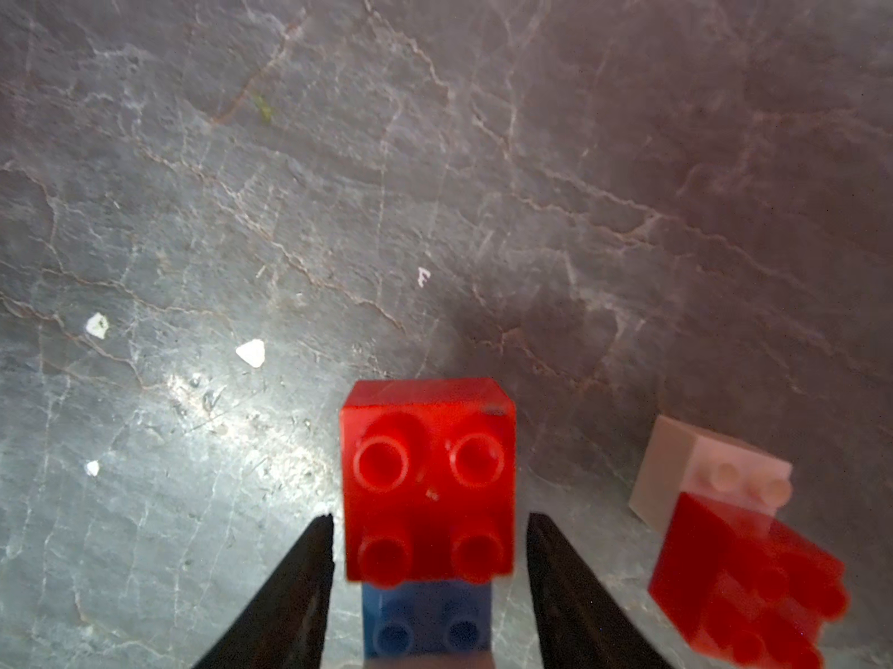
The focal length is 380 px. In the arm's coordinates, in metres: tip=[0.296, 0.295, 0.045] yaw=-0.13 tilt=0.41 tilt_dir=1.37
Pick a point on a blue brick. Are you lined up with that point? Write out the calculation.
Blue brick: at (427, 620)
Where the gripper would land: (425, 482)
Gap right in the image ≈ 0.000 m
Gap up in the image ≈ -0.013 m
Image right, in the arm's axes = (cos(yaw), sin(yaw)) = (cos(-0.13), sin(-0.13)) = (0.992, -0.130)
Image up, in the arm's axes = (-sin(yaw), cos(yaw)) = (0.130, 0.992)
Move = gap right * image right + gap up * image up = 0.000 * (0.992, -0.130) + (-0.013) * (0.130, 0.992) = (-0.002, -0.013) m
Goal = tip + move = (0.296, 0.295) + (-0.002, -0.013) = (0.294, 0.282) m
Distance to move = sqrt((-0.002)^2 + (-0.013)^2) = 0.013 m
Lined up (within 0.02 m)? 0.013 < 0.02, so yes
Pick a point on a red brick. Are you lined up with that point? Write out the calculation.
Red brick: at (427, 480)
Where the gripper would land: (425, 482)
Gap right in the image ≈ -0.002 m
Gap up in the image ≈ 0.027 m
Image right, in the arm's axes = (cos(yaw), sin(yaw)) = (cos(-0.13), sin(-0.13)) = (0.992, -0.130)
Image up, in the arm's axes = (-sin(yaw), cos(yaw)) = (0.130, 0.992)
Move = gap right * image right + gap up * image up = -0.002 * (0.992, -0.130) + 0.027 * (0.130, 0.992) = (0.002, 0.027) m
Goal = tip + move = (0.296, 0.295) + (0.002, 0.027) = (0.298, 0.322) m
Distance to move = sqrt(0.002^2 + 0.027^2) = 0.027 m
Lined up (within 0.02 m)? 0.027 >= 0.02, so no
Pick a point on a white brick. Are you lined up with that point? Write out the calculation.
White brick: at (701, 464)
Where the gripper would land: (425, 482)
Gap right in the image ≈ 0.081 m
Gap up in the image ≈ 0.014 m
Image right, in the arm's axes = (cos(yaw), sin(yaw)) = (cos(-0.13), sin(-0.13)) = (0.992, -0.130)
Image up, in the arm's axes = (-sin(yaw), cos(yaw)) = (0.130, 0.992)
Move = gap right * image right + gap up * image up = 0.081 * (0.992, -0.130) + 0.014 * (0.130, 0.992) = (0.082, 0.003) m
Goal = tip + move = (0.296, 0.295) + (0.082, 0.003) = (0.378, 0.298) m
Distance to move = sqrt(0.082^2 + 0.003^2) = 0.082 m
Lined up (within 0.02 m)? 0.082 >= 0.02, so no
